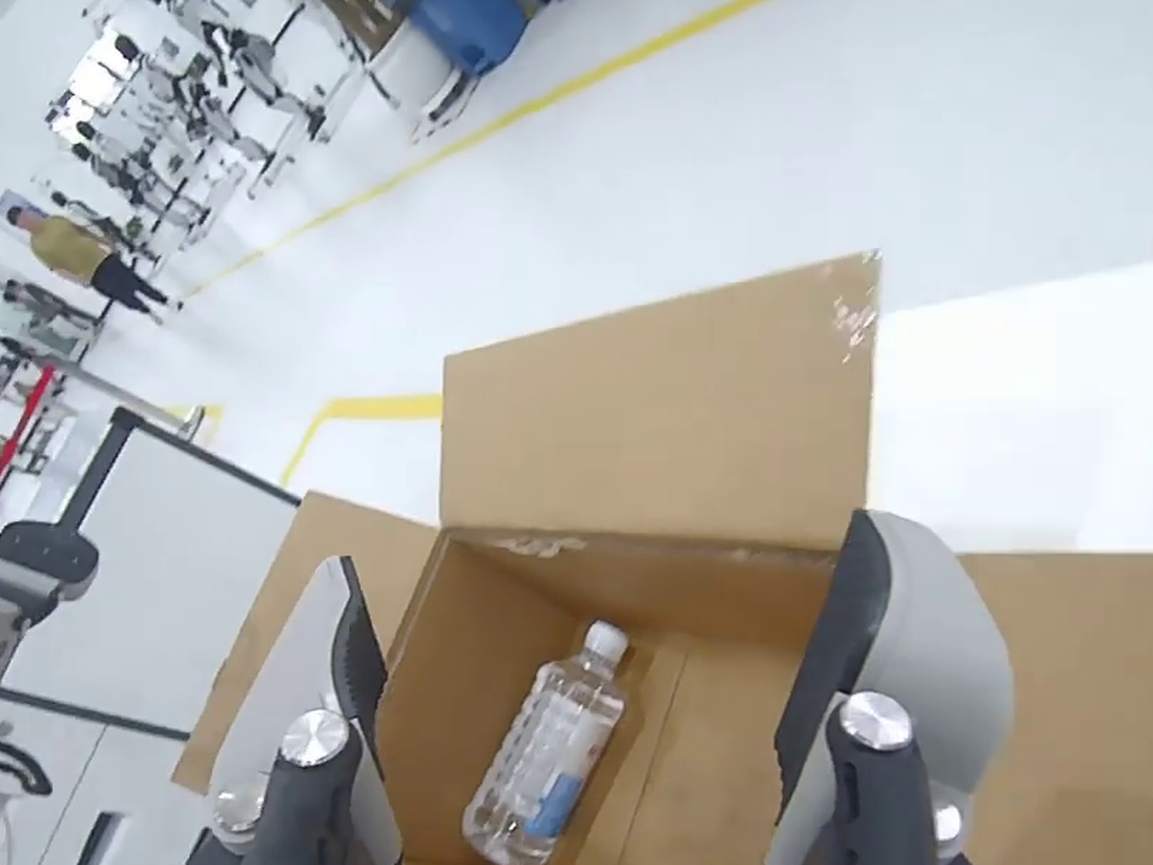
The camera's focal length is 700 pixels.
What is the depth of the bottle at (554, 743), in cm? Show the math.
Physical size ≈ 17.7 cm
Edges: (493, 861), (614, 628)
Size in pixels = √((614 − 493)² + (861 − 628)²) = 263 px
Distance = focal length × physical size ÷ size in pixels = 700 × 17.7 ÷ 263 = 47.1 cm
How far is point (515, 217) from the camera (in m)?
2.598
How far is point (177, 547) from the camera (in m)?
0.883
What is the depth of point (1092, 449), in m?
0.383
